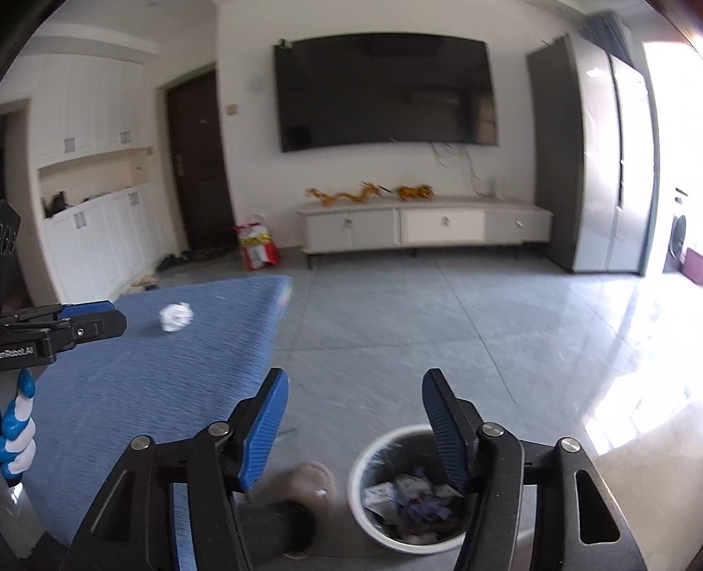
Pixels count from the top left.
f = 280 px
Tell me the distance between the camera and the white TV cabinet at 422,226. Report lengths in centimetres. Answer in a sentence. The white TV cabinet at 422,226 appears at a camera distance of 175 centimetres.
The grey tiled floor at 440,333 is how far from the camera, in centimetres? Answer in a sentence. The camera sees the grey tiled floor at 440,333 at a depth of 112 centimetres.
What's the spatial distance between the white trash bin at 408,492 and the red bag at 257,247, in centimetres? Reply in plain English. Straight-line distance, the white trash bin at 408,492 to the red bag at 257,247: 182 centimetres.
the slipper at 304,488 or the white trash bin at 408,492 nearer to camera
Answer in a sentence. In the comparison between the slipper at 304,488 and the white trash bin at 408,492, the closer to the camera is the white trash bin.
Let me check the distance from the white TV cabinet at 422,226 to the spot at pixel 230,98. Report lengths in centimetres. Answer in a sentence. The real-world distance between the white TV cabinet at 422,226 and the spot at pixel 230,98 is approximately 174 centimetres.
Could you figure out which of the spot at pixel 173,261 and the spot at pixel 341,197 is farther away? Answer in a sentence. Checking the spot at pixel 173,261 against the spot at pixel 341,197, the farther from the camera turns out to be the spot at pixel 173,261.
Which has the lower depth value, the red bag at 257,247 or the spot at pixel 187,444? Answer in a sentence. Of the red bag at 257,247 and the spot at pixel 187,444, the one in front from the camera's view is the spot at pixel 187,444.
